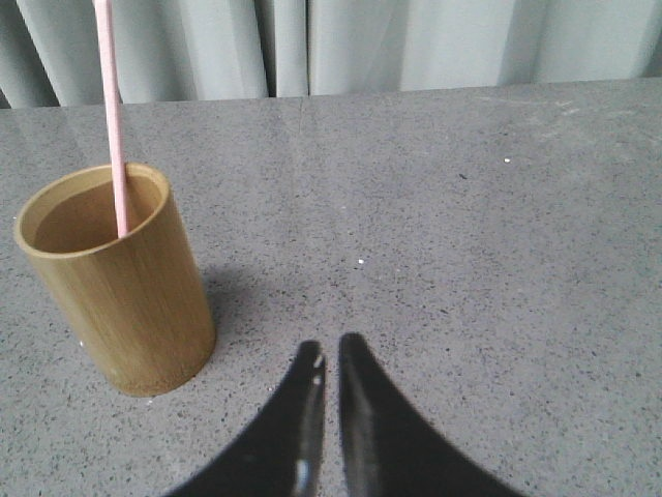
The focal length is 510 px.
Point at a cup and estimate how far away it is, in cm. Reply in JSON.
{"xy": [129, 294], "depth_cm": 27.0}
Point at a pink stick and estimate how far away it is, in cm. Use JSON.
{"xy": [111, 123], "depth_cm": 29.6}
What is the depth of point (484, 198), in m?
0.468
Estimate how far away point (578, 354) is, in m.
0.339
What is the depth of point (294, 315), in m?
0.377
